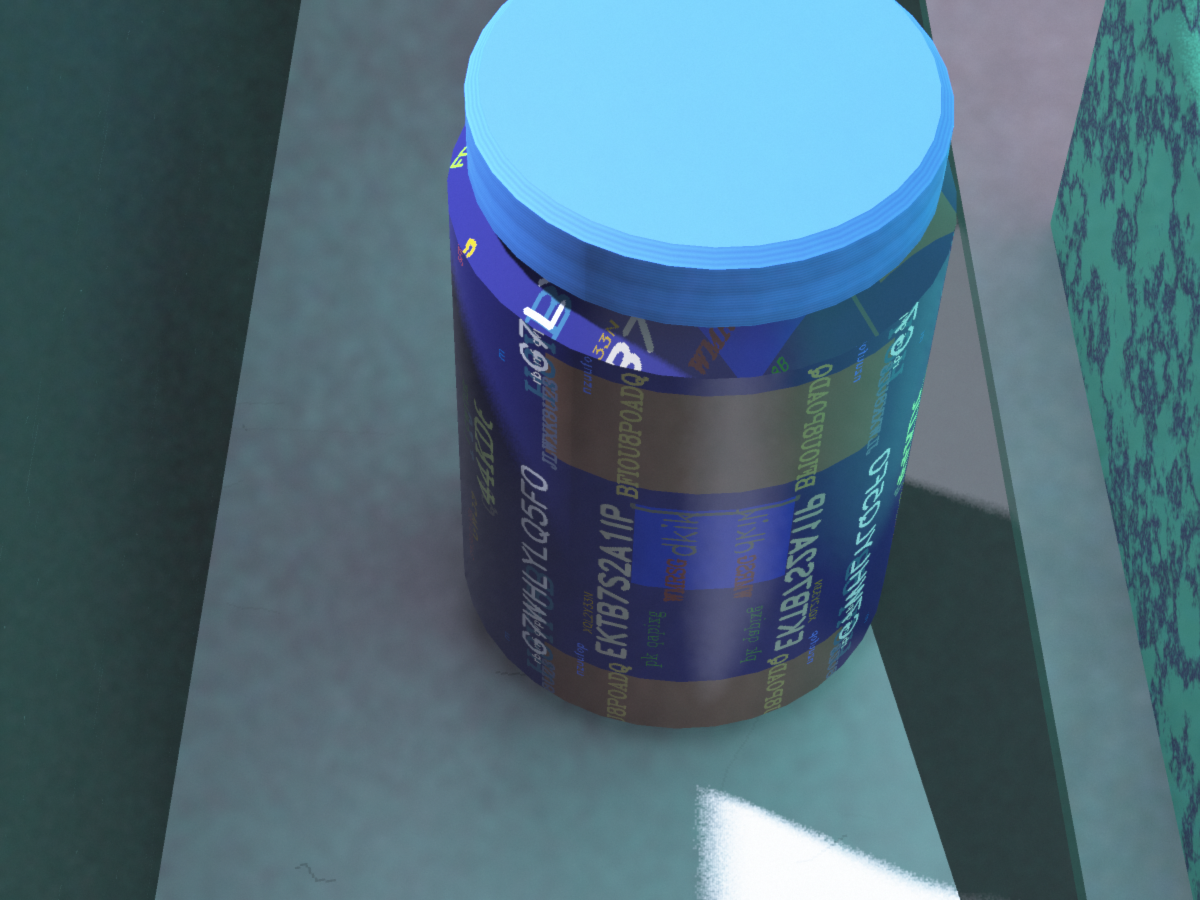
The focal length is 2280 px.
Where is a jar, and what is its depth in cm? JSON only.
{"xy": [692, 338], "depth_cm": 30.2}
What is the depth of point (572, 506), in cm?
33.1
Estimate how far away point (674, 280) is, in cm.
29.2
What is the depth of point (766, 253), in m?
0.29
